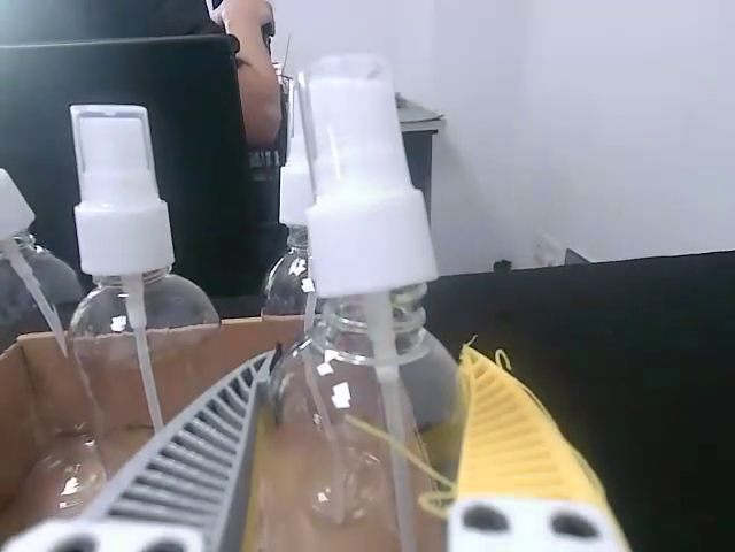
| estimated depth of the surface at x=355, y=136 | 0.092 m |
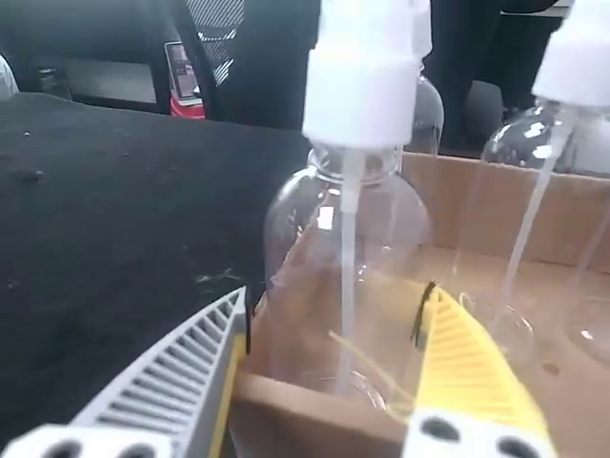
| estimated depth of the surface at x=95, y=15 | 1.623 m |
